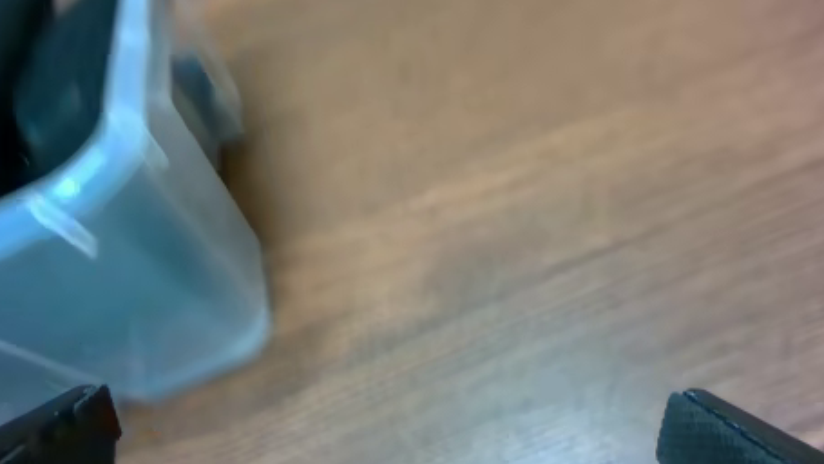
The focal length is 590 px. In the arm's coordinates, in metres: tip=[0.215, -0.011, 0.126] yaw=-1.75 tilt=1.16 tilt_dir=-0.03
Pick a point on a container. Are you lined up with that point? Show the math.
Container: pixel (89, 285)
Spot straight below the gripper: below the picture
Gap right in the picture ≈ -0.136 m
Gap up in the picture ≈ 0.083 m
Picture right, in the arm's axes = (cos(yaw), sin(yaw)) = (cos(-1.75), sin(-1.75)) = (-0.178, -0.984)
Picture up, in the arm's axes = (-sin(yaw), cos(yaw)) = (0.984, -0.178)
Move = gap right * picture right + gap up * picture up = -0.136 * (-0.178, -0.984) + 0.083 * (0.984, -0.178) = (0.106, 0.119) m
Target = tip + move = (0.215, -0.011) + (0.106, 0.119) = (0.321, 0.108) m
Distance to move = sqrt(0.106^2 + 0.119^2) = 0.159 m
Lined up (within 0.02 m)? 0.159 >= 0.02, so no
